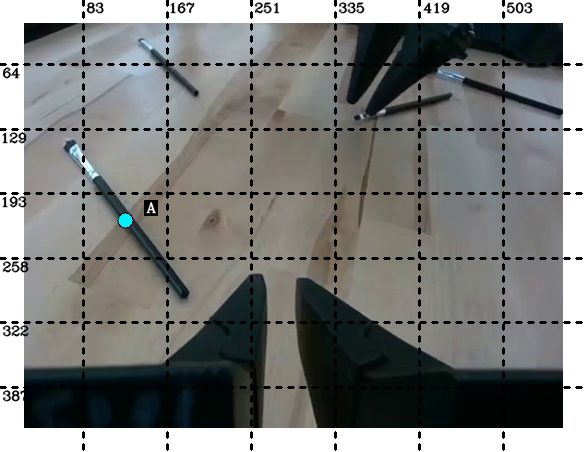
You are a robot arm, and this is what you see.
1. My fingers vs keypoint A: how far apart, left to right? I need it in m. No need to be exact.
Left 0.08 meters.
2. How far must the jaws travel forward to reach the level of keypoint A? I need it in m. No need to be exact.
0.09 meters.
